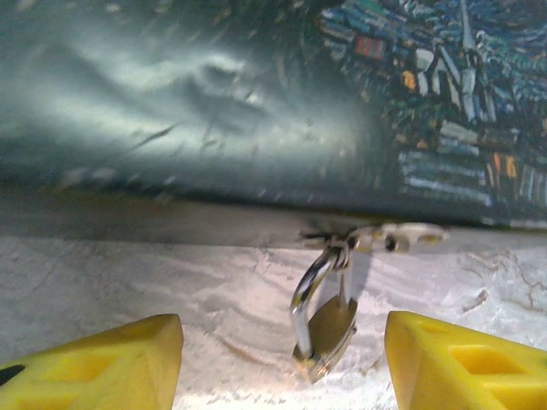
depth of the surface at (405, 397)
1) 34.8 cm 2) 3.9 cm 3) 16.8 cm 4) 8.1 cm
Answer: 4
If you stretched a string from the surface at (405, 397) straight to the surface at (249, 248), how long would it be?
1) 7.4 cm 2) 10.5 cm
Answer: 1
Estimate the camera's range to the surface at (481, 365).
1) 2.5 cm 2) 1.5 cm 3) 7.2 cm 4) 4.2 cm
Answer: 3
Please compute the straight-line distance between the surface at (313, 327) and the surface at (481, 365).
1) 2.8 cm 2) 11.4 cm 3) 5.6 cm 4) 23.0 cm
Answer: 3
